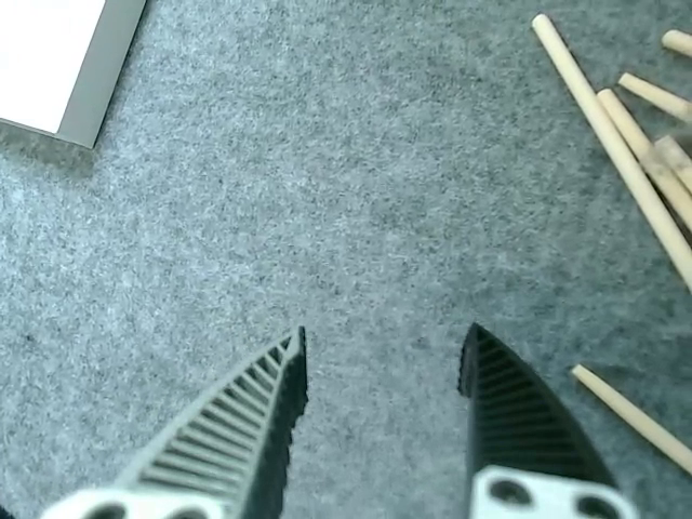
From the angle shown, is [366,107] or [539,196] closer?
[539,196]

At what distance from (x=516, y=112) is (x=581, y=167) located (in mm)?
31

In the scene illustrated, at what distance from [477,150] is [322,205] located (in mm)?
65

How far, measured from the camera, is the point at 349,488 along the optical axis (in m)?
0.183

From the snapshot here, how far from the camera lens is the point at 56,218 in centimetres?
25.6

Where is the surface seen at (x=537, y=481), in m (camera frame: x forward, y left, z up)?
(0.075, -0.030, -0.034)

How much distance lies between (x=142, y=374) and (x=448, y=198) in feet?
0.511

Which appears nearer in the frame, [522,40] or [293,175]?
[522,40]

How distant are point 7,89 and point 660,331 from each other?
311mm

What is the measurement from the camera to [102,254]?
0.241 meters

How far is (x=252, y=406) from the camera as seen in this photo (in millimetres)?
99

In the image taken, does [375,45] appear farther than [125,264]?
No

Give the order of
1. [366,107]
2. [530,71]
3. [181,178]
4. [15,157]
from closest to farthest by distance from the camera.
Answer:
[530,71] → [366,107] → [181,178] → [15,157]

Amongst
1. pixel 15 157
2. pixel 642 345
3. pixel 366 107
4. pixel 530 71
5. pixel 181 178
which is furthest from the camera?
pixel 15 157

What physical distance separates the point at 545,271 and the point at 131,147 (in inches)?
7.90

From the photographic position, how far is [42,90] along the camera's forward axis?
24.2cm

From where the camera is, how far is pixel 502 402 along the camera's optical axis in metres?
0.100

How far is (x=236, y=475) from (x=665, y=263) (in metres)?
0.147

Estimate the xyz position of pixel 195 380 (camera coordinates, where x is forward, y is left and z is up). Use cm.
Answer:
(21.2, 6.5, -5.2)

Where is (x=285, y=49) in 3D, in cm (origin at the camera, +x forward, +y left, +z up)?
(22.0, 2.6, 9.5)

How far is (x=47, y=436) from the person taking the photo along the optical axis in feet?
0.774

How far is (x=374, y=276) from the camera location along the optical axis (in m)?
0.190

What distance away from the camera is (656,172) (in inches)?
6.29
